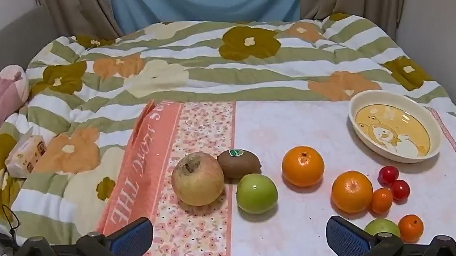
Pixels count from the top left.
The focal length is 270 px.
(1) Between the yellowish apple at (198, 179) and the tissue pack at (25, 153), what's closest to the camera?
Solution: the yellowish apple
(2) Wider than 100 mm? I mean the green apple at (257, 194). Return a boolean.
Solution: false
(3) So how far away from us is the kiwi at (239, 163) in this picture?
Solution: 0.384 m
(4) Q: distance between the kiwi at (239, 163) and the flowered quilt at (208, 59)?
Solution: 0.768 m
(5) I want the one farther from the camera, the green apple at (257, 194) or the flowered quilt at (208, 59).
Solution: the flowered quilt
